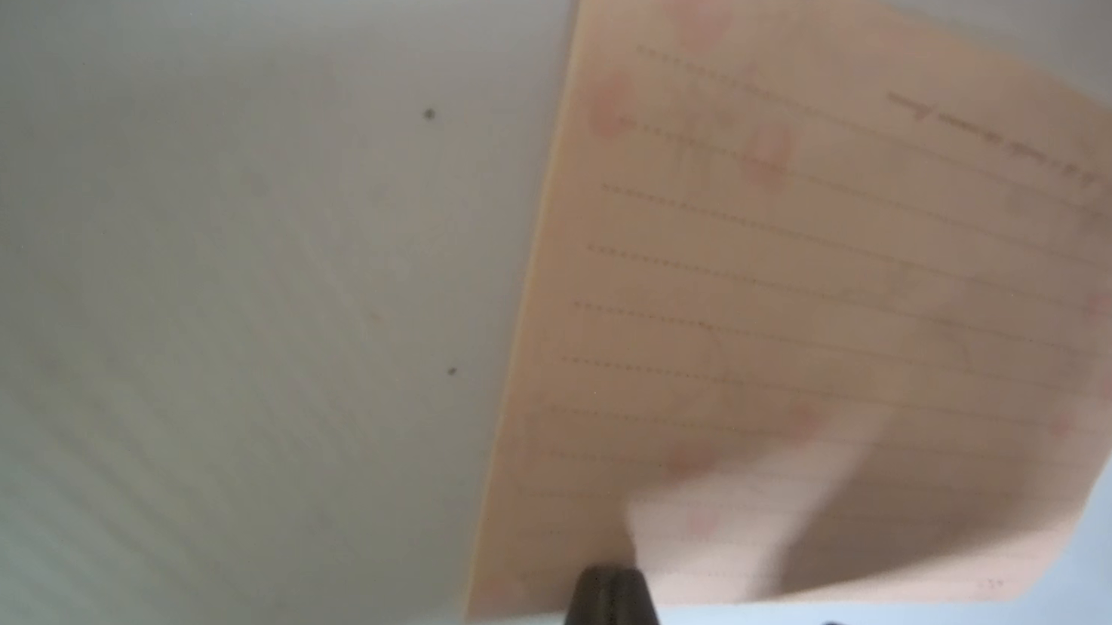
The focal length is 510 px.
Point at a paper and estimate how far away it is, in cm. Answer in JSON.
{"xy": [872, 268], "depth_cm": 8.2}
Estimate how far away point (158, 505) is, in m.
0.06
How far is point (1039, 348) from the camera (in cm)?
10.1
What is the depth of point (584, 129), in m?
0.06
